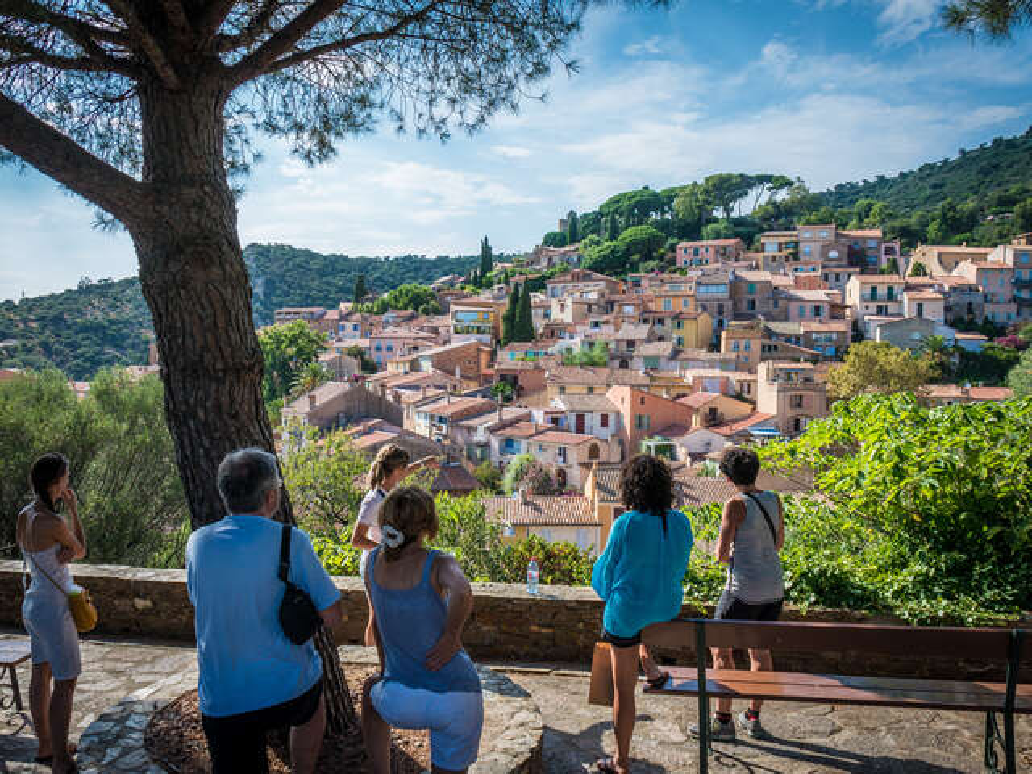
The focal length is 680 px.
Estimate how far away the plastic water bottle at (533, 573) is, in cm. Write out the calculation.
Edges: (533, 556), (533, 595)
Real size ≈ 24.8 cm
Size in the image = 595 - 556 = 39 px
Depth = focal length · real size / size in the image = 680 · 24.8 / 39 = 432.4 cm
